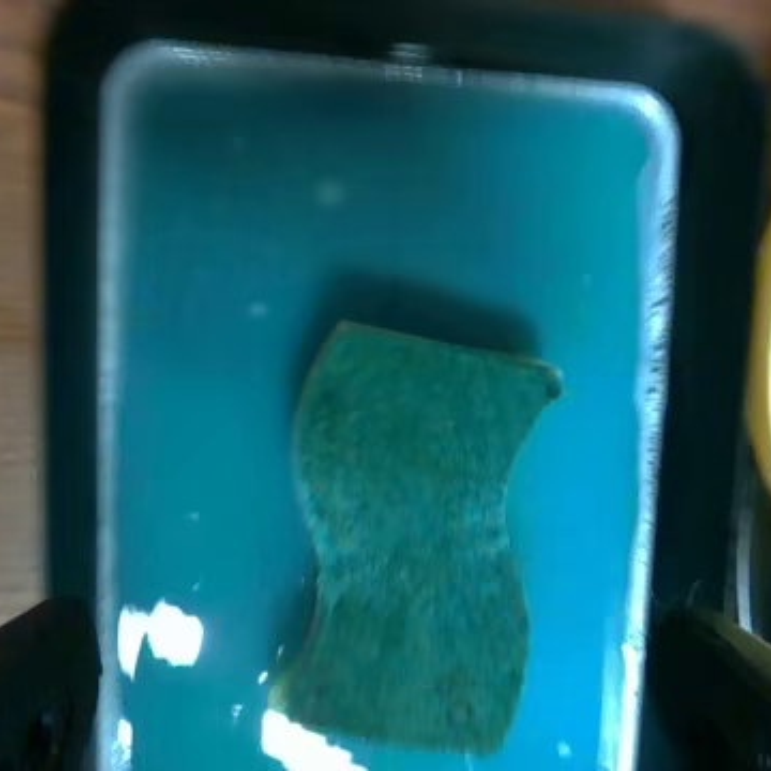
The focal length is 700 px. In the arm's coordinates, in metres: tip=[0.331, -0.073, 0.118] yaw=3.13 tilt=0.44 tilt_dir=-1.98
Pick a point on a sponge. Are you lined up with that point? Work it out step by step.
Sponge: at (422, 525)
Where the gripper would land: (309, 489)
Offset right in the picture ≈ 0.031 m
Offset up in the picture ≈ -0.010 m
Picture right, in the arm's axes = (cos(yaw), sin(yaw)) = (cos(3.13), sin(3.13)) = (-1.000, 0.012)
Picture up, in the arm's axes = (-sin(yaw), cos(yaw)) = (-0.012, -1.000)
Move = offset right × picture right + offset up × picture up = 0.031 × (-1.000, 0.012) + (-0.010) × (-0.012, -1.000) = (-0.031, 0.010) m
New position = tip + move = (0.331, -0.073) + (-0.031, 0.010) = (0.300, -0.063) m
Length of the move = √((-0.031)² + 0.010²) = 0.033 m
Lined up (within 0.02 m)? 0.033 ≥ 0.02, so no
